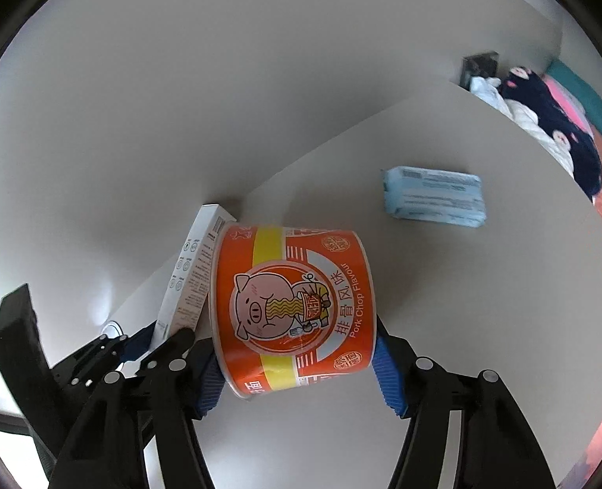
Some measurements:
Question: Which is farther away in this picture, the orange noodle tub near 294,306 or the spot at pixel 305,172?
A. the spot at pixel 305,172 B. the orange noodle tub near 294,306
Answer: A

